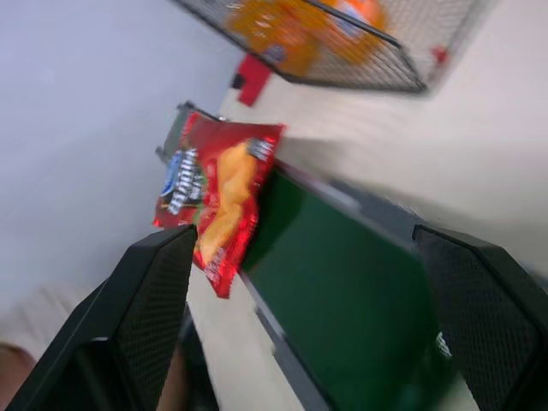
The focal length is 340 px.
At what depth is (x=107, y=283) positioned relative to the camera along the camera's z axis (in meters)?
0.067

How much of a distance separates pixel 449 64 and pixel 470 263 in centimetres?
24.9

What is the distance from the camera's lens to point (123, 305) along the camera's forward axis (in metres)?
0.061

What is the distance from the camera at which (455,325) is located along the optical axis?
83 millimetres

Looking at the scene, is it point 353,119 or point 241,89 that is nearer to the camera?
point 353,119

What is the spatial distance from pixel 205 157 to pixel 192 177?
2.9 centimetres

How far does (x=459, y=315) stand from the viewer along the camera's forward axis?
0.267 ft

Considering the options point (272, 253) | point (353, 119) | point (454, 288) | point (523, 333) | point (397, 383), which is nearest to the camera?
point (523, 333)

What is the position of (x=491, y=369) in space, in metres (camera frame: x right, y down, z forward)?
(0.045, 0.034, 0.069)

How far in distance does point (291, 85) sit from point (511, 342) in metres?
0.464

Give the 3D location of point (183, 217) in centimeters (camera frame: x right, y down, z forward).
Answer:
(-9.1, 1.0, 33.8)

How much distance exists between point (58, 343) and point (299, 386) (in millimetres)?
144

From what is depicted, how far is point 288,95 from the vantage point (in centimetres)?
47.6

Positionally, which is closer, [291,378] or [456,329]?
[456,329]

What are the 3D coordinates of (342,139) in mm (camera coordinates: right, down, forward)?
(69, -70, 345)

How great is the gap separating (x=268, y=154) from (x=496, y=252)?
19.6 cm

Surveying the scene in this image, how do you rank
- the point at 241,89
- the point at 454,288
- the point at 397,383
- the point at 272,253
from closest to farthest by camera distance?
the point at 454,288
the point at 397,383
the point at 272,253
the point at 241,89

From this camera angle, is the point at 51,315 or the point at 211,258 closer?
the point at 211,258

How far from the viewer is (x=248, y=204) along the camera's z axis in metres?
0.262

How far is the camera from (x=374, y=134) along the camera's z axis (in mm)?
309

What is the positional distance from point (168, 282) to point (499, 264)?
0.239 feet

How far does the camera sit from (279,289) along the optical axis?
220 millimetres

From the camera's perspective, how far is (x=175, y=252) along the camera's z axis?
0.281 ft
